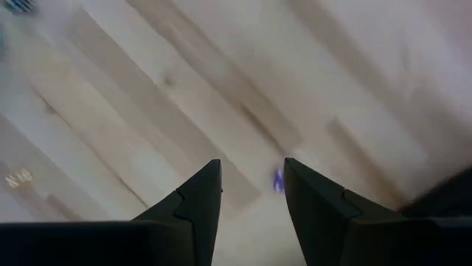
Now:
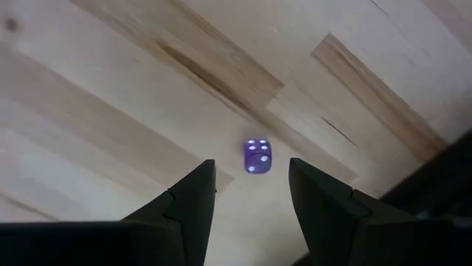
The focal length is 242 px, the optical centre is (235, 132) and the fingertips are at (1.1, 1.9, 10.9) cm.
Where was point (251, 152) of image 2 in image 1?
[279, 176]
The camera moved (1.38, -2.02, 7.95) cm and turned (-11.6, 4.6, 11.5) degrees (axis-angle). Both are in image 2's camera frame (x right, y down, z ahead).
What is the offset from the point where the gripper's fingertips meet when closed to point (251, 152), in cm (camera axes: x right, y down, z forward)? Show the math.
In image 1: (279, 176)
Lens distortion: small
Without the rotation = (279, 176) rotated by (11.6, -4.6, -11.5) degrees = (262, 119)
Shift in y = 119 - 152 = -33 px
Pixels from centre = 119 - 132 = -13 px
Depth = (focal length · move down - pixels from centre · move ahead) / shift = (242 · (-2.02) - (-13) · 7.95) / (-33) = (-488.84 - (-103.35)) / (-33) = -385.49 / (-33) = 11.7 cm
Right of the camera = (x - centre x) · depth / focal length = (251 - 235) · 11.7 / 242 = 0.8 cm
Down from the camera = (y - centre y) · depth / focal length = (152 - 132) · 11.7 / 242 = 1.0 cm
From the fingertips = (right, down, depth) - fingertips = (0.8, 1.0, 11.7) - (1.1, 1.9, 10.9) = (-0.3, -0.9, 0.8) cm
Would closing now pinch that exact spot? maybe
